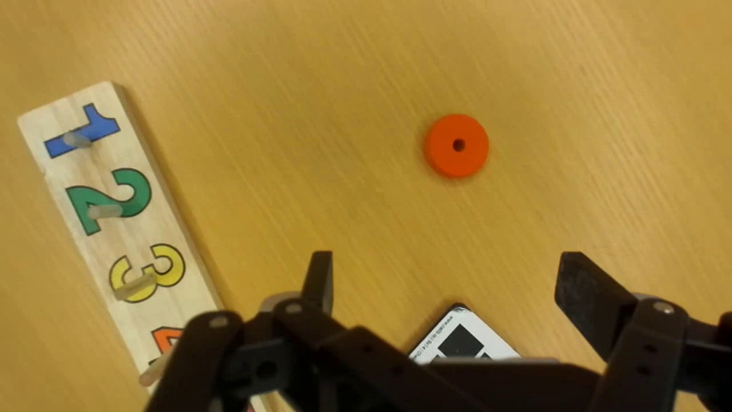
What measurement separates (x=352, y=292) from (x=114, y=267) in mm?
131

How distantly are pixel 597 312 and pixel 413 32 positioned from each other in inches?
7.25

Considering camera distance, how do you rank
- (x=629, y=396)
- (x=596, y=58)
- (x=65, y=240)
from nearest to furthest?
(x=629, y=396), (x=65, y=240), (x=596, y=58)

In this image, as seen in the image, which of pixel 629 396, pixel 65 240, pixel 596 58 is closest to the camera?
pixel 629 396

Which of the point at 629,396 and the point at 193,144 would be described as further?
the point at 193,144

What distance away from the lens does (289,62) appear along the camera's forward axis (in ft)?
0.799

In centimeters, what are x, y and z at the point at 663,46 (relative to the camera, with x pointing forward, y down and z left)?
(25.8, -10.0, -18.2)

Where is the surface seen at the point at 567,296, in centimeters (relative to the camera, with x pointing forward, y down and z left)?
(15.3, 3.2, -7.3)

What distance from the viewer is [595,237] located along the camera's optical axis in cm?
26.0

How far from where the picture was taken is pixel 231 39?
0.241m

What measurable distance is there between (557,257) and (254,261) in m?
0.184

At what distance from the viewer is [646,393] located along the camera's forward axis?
0.077 metres

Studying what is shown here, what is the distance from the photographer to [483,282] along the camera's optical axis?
0.841ft

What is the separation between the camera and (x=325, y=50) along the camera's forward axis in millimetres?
245

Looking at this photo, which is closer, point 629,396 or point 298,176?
point 629,396

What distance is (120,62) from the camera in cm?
23.6

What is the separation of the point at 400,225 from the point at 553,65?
0.134 metres

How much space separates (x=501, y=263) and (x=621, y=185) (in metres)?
0.089

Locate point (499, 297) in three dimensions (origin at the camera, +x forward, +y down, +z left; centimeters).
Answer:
(25.7, 5.5, -8.1)

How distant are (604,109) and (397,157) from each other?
0.131 m

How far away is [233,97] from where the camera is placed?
0.794 feet

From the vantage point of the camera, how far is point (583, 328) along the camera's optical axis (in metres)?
0.142

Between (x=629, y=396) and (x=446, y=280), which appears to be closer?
(x=629, y=396)
